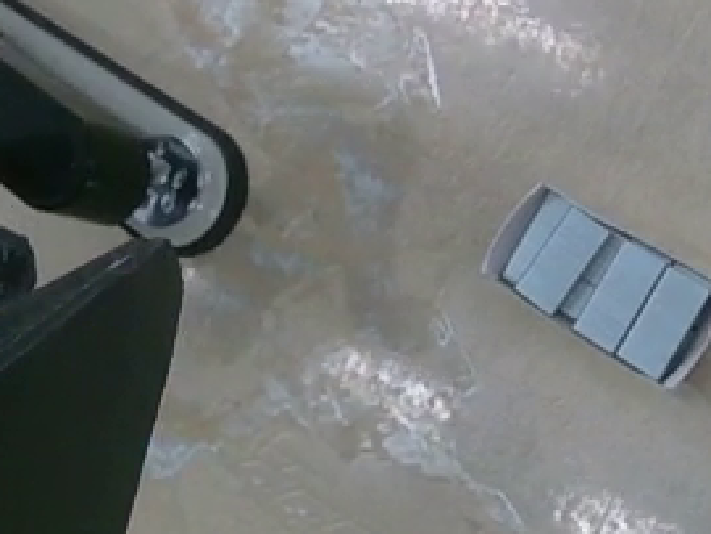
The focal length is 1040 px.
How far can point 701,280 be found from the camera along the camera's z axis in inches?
9.90

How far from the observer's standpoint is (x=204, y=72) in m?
0.326

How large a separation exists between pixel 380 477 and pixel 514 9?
136mm

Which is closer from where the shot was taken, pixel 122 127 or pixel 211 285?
pixel 122 127

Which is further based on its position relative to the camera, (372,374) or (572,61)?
(372,374)

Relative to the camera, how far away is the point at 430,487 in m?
0.291

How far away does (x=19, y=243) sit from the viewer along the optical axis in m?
0.220

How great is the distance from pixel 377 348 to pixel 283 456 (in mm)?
43

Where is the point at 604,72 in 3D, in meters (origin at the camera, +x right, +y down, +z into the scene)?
(0.067, -0.053, 0.272)

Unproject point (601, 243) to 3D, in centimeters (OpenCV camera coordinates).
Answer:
(6.2, -0.6, 25.9)

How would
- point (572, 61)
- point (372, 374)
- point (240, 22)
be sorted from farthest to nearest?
point (240, 22) → point (372, 374) → point (572, 61)

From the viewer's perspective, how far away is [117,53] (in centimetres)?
34.0

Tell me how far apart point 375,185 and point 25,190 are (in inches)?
3.67

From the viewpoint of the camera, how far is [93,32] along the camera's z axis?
0.344 m

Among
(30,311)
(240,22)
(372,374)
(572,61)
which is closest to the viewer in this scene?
(30,311)

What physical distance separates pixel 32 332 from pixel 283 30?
219 millimetres

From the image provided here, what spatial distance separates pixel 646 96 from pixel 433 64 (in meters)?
0.062

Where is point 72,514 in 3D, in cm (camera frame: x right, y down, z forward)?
(-3.0, 2.7, 12.1)

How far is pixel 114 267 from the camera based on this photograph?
0.441 feet

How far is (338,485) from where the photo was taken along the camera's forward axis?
302 mm

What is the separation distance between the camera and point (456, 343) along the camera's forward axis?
0.946 feet

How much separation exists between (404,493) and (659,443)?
72 millimetres
